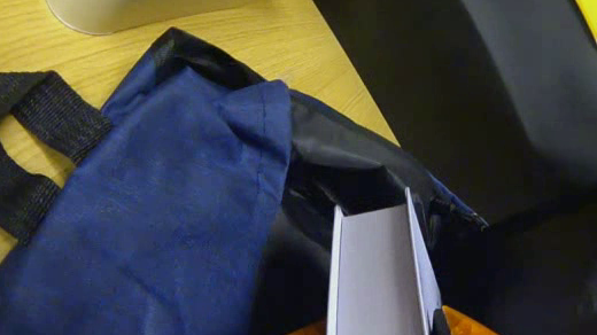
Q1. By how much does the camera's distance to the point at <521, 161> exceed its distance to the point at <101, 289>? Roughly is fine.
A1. It's 34 cm deeper.

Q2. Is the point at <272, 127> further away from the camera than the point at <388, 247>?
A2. yes

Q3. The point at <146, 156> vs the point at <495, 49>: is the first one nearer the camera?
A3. yes

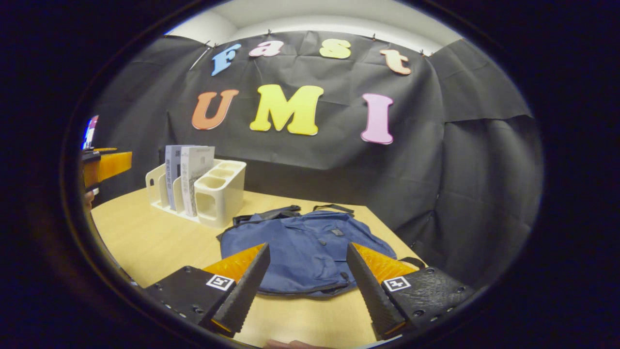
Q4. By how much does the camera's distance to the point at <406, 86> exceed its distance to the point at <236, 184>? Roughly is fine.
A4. It's 8 cm deeper.

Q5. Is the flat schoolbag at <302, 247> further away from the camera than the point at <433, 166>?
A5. no

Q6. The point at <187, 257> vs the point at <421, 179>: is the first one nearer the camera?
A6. yes

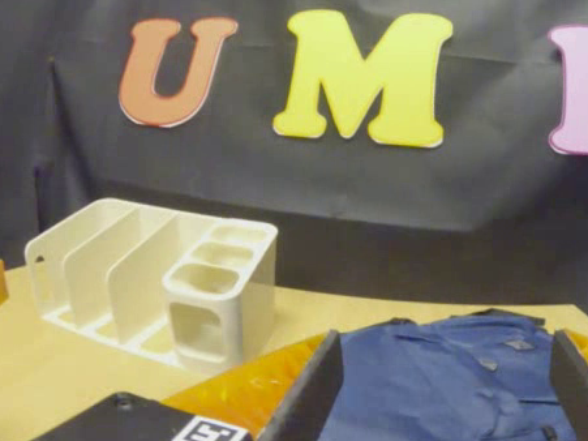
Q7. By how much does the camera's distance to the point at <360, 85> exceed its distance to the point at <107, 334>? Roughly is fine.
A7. It's 21 cm deeper.

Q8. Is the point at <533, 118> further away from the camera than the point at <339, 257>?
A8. no

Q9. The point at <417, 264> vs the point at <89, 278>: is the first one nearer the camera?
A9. no

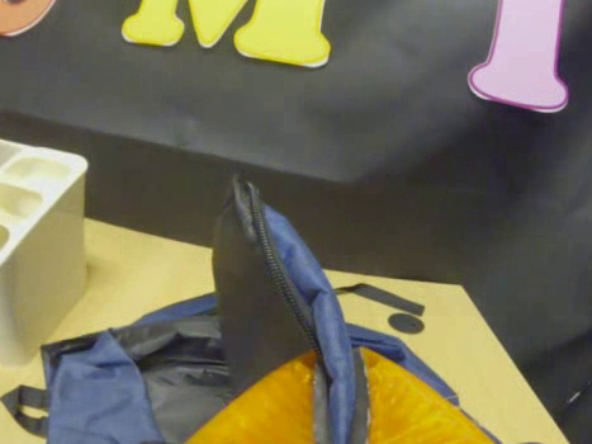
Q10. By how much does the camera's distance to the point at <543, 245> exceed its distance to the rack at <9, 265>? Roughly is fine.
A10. It's 31 cm deeper.

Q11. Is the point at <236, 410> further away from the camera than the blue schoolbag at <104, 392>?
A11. no

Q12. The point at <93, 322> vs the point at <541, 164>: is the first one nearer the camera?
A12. yes

